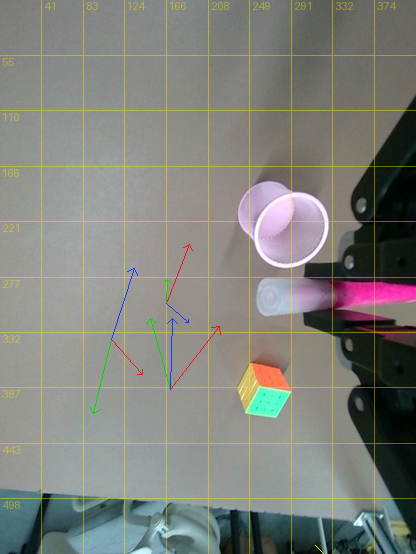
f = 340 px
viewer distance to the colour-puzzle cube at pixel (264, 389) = 53.4cm
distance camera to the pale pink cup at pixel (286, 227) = 47.9cm
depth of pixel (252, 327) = 55.1cm
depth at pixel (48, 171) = 40.3cm
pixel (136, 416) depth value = 59.1cm
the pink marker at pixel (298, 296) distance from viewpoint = 14.3cm
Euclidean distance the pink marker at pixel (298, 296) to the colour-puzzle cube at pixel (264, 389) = 43.1cm
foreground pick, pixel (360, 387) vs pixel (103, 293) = Pixel (360, 387)
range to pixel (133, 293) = 49.0cm
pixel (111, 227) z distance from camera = 44.4cm
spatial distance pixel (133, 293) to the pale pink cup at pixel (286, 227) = 24.1cm
